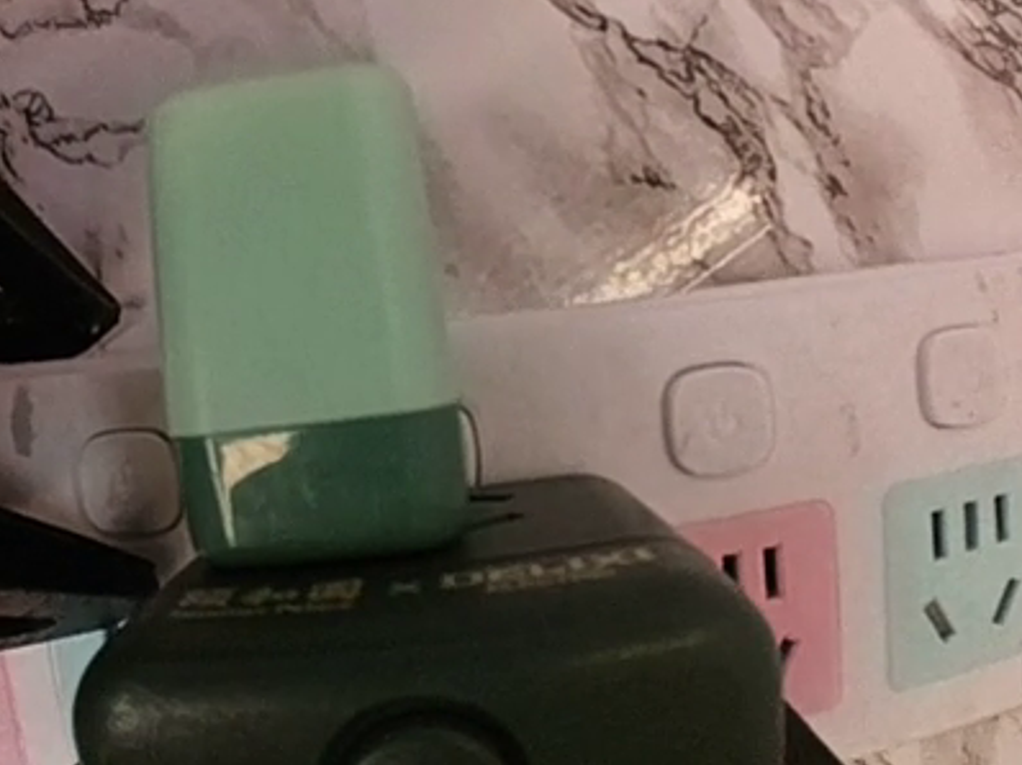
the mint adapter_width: 2.6 centimetres
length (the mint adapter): 4.3 centimetres
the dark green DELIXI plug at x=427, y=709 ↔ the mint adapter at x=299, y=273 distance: 3.8 centimetres
